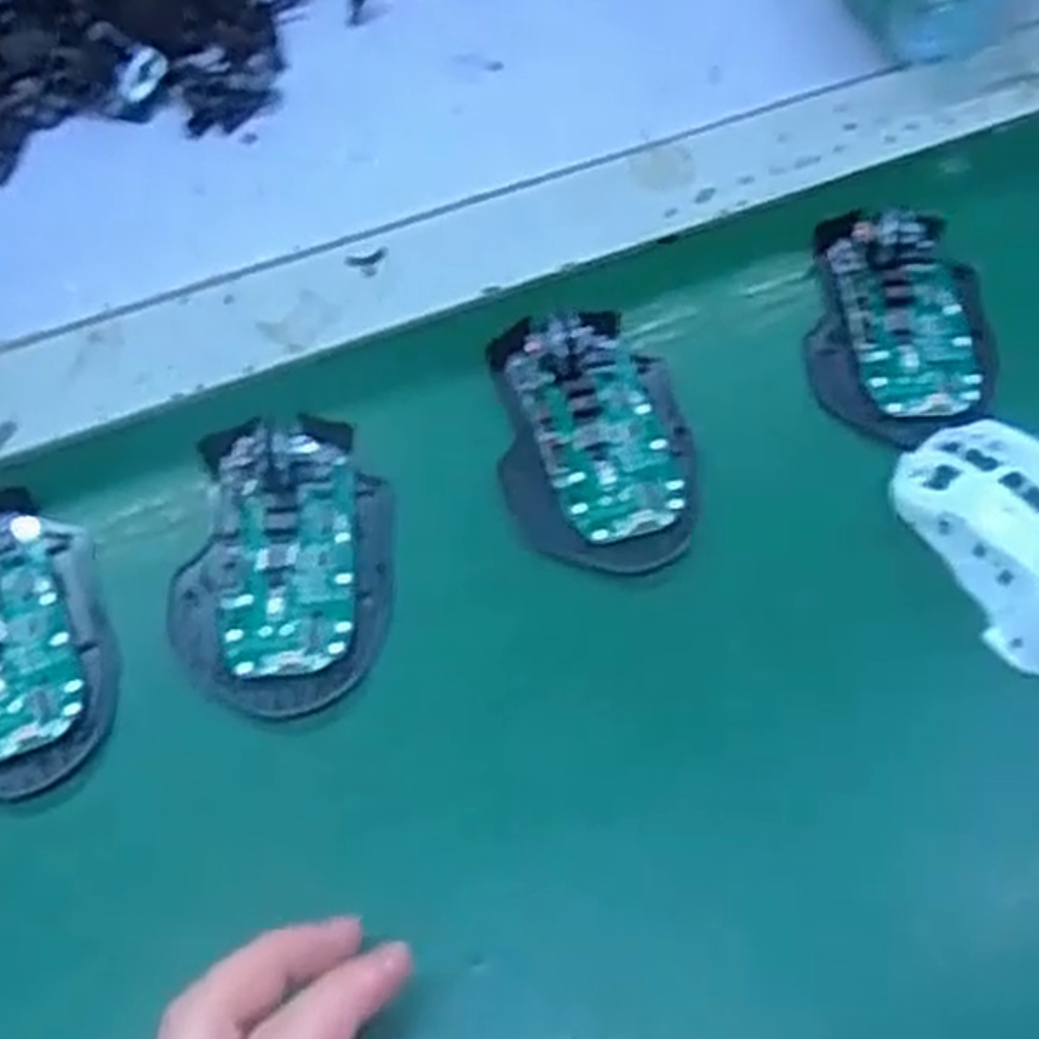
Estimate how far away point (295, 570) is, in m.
0.450
